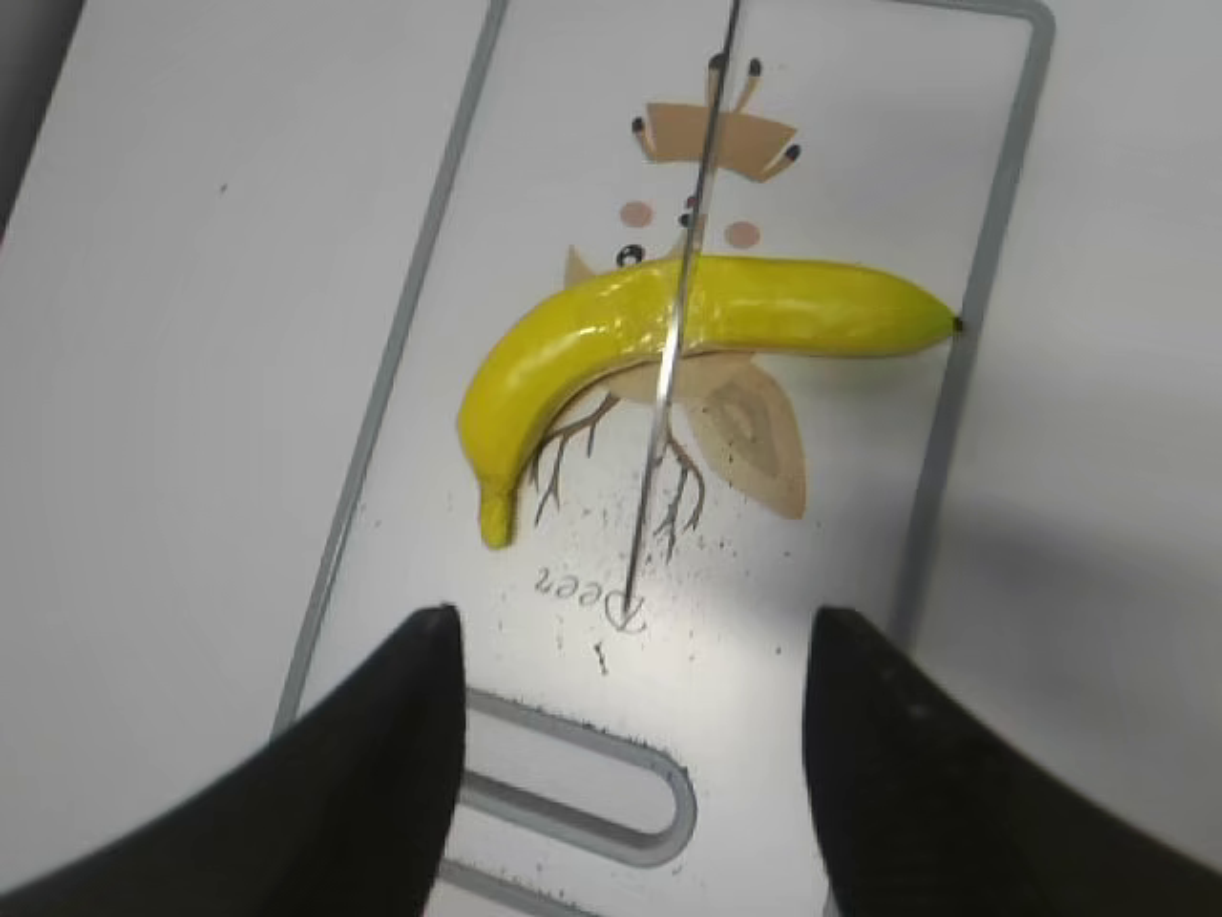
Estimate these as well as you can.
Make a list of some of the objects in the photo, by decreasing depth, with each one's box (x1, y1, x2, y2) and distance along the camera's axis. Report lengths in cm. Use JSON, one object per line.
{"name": "white cutting board", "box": [307, 0, 1027, 915], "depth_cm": 35.3}
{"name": "yellow banana", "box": [458, 256, 960, 548], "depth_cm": 32.9}

